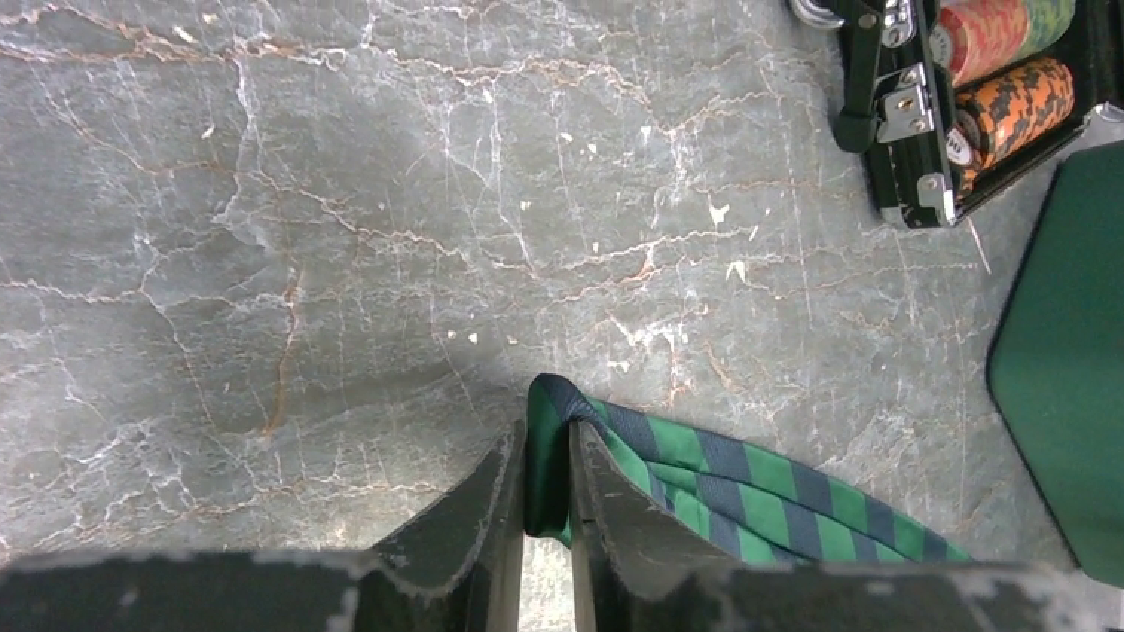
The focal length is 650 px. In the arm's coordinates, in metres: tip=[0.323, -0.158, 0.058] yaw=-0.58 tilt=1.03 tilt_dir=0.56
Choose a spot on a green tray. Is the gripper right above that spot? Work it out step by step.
Green tray: at (1086, 327)
Where the gripper would land: (453, 423)
Error right in the image ~ 0.373 m
Error up in the image ~ 0.037 m
Image right, in the arm's axes = (cos(yaw), sin(yaw)) = (cos(-0.58), sin(-0.58)) = (0.836, -0.548)
Image up, in the arm's axes = (-sin(yaw), cos(yaw)) = (0.548, 0.836)
Move = error right * image right + error up * image up = 0.373 * (0.836, -0.548) + 0.037 * (0.548, 0.836) = (0.332, -0.173) m
Target = tip + move = (0.323, -0.158) + (0.332, -0.173) = (0.655, -0.331) m
Length of the move = sqrt(0.332**2 + (-0.173)**2) = 0.374 m
Lined up (within 0.02 m)? 0.374 >= 0.02, so no
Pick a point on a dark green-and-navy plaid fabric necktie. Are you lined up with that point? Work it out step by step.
Dark green-and-navy plaid fabric necktie: at (766, 506)
Where the gripper would land: (453, 423)
Error right in the image ~ 0.137 m
Error up in the image ~ -0.041 m
Image right, in the arm's axes = (cos(yaw), sin(yaw)) = (cos(-0.58), sin(-0.58)) = (0.836, -0.548)
Image up, in the arm's axes = (-sin(yaw), cos(yaw)) = (0.548, 0.836)
Move = error right * image right + error up * image up = 0.137 * (0.836, -0.548) + (-0.041) * (0.548, 0.836) = (0.092, -0.109) m
Target = tip + move = (0.323, -0.158) + (0.092, -0.109) = (0.415, -0.267) m
Length of the move = sqrt(0.092**2 + (-0.109)**2) = 0.143 m
Lined up (within 0.02 m)? 0.143 >= 0.02, so no
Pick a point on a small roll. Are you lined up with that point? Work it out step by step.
Small roll: at (1020, 103)
Where the gripper would land: (453, 423)
Error right in the image ~ 0.287 m
Error up in the image ~ 0.146 m
Image right, in the arm's axes = (cos(yaw), sin(yaw)) = (cos(-0.58), sin(-0.58)) = (0.836, -0.548)
Image up, in the arm's axes = (-sin(yaw), cos(yaw)) = (0.548, 0.836)
Move = error right * image right + error up * image up = 0.287 * (0.836, -0.548) + 0.146 * (0.548, 0.836) = (0.320, -0.035) m
Target = tip + move = (0.323, -0.158) + (0.320, -0.035) = (0.643, -0.193) m
Length of the move = sqrt(0.320**2 + (-0.035)**2) = 0.322 m
Lined up (within 0.02 m)? 0.322 >= 0.02, so no
